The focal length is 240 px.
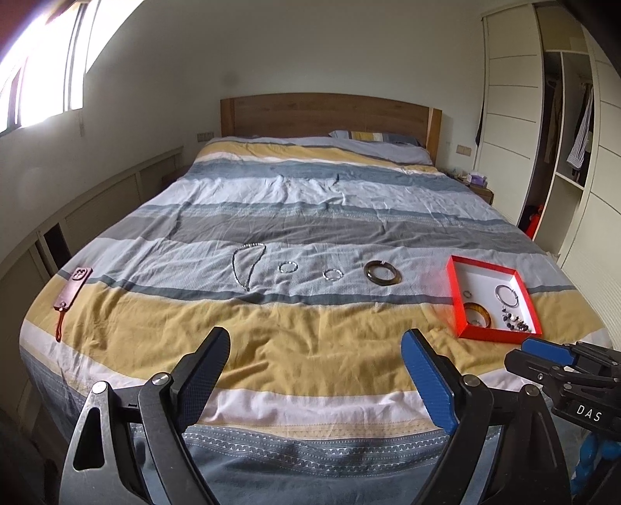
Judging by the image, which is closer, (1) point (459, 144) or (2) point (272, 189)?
(2) point (272, 189)

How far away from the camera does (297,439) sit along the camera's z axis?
0.704 ft

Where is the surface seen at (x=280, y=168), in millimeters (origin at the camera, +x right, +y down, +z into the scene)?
(-190, -522, 1209)

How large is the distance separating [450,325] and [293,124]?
1.853m

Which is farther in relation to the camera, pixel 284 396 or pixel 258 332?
pixel 258 332

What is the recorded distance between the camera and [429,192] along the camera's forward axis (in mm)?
1014

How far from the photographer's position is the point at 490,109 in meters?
1.395

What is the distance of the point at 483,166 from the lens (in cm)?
170.7

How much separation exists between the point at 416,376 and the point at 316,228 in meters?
0.570

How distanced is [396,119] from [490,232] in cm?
141.2

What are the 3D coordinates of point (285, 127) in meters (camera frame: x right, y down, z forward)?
(-0.244, -1.114, 1.702)

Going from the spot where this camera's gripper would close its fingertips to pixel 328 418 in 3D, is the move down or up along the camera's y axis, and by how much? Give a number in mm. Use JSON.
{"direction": "down", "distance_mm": 146}

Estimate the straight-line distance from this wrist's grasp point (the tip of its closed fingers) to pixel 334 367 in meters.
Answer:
0.195

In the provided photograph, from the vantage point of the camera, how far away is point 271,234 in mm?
605

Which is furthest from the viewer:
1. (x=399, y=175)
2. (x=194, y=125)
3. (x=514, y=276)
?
(x=194, y=125)

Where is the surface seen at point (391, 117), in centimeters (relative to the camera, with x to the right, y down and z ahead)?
(61.6, -120.8, 162.0)

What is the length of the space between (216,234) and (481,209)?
3.536 ft

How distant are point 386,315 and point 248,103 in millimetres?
1964

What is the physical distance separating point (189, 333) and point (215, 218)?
430 mm

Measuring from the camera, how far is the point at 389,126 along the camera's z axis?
5.463 feet

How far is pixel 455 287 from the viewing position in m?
0.422

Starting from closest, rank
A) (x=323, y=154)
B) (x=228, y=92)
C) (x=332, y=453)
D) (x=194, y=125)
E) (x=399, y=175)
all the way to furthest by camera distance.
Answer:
(x=332, y=453) < (x=399, y=175) < (x=323, y=154) < (x=228, y=92) < (x=194, y=125)

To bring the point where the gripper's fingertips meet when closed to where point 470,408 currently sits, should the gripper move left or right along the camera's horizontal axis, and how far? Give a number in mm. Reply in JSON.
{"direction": "right", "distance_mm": 51}

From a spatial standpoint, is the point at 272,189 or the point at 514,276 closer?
the point at 514,276

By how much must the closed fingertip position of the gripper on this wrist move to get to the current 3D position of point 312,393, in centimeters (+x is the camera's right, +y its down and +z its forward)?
(-0.5, 12.9, 14.5)

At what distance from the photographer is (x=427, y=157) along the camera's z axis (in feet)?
5.026

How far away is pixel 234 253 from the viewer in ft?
1.733
